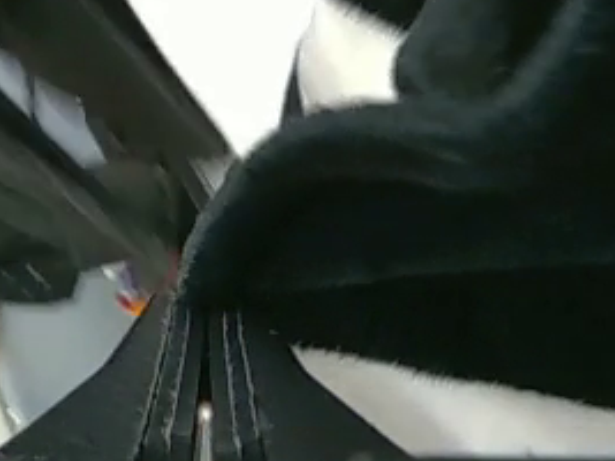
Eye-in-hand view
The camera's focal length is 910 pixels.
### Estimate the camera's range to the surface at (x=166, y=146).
199mm

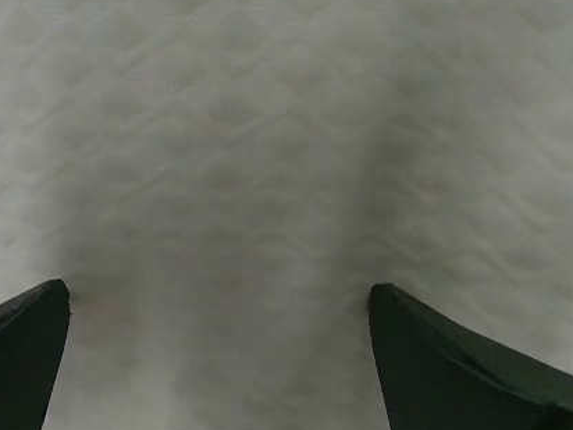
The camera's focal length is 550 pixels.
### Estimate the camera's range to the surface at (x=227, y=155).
137mm

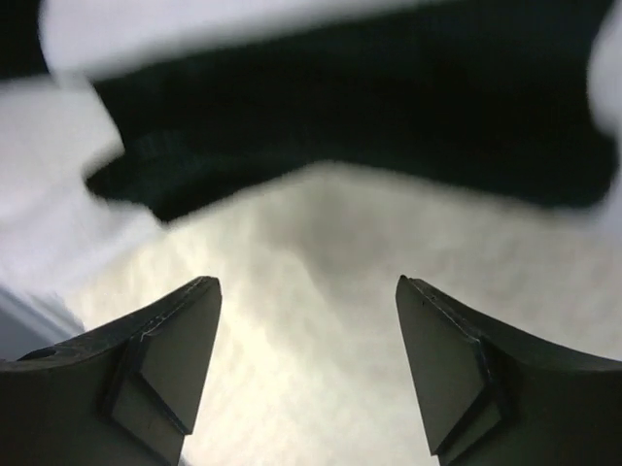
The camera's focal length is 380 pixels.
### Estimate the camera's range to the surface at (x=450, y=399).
95mm

